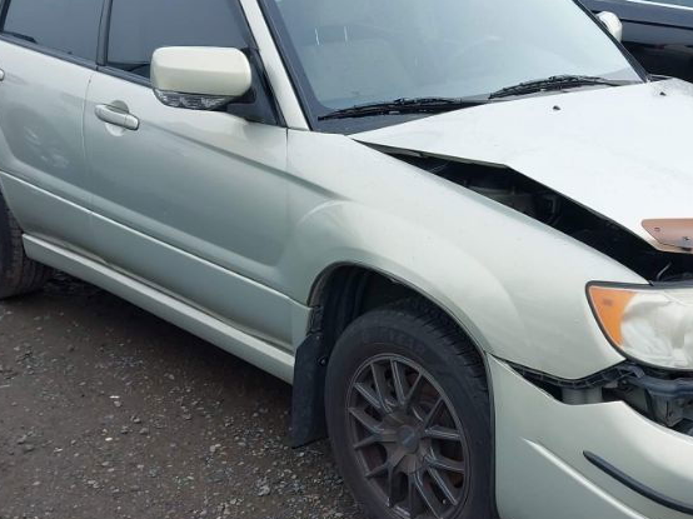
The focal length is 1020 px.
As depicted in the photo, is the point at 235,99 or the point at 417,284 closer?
the point at 417,284

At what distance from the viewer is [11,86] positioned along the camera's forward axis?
14.1 ft

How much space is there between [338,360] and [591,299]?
0.92 metres

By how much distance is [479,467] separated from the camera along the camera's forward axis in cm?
262

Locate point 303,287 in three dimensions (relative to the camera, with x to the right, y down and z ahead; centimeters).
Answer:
(-13, 8, 307)

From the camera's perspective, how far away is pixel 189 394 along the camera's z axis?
158 inches

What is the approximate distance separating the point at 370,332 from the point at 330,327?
30 cm

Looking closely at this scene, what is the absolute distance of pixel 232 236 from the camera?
332cm

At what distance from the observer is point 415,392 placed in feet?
9.18

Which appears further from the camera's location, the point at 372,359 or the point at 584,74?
the point at 584,74

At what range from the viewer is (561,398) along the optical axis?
2355 millimetres

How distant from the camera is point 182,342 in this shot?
4488mm

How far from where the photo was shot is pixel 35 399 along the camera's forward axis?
4049 millimetres

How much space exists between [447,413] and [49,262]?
227 cm

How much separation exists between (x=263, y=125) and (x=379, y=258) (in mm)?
678

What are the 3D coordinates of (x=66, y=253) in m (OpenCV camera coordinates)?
(-1.12, -0.03, 4.26)

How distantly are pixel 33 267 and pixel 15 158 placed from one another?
0.60 m

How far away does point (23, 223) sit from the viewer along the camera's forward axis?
14.7 ft

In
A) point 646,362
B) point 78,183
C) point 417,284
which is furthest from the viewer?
point 78,183

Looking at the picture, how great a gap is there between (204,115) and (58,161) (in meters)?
0.96

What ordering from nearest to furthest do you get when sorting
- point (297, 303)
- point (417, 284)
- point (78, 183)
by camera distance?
point (417, 284) → point (297, 303) → point (78, 183)

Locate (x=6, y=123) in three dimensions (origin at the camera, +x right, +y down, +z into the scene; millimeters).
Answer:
(-1384, -560, 4351)

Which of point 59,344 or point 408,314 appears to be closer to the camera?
point 408,314
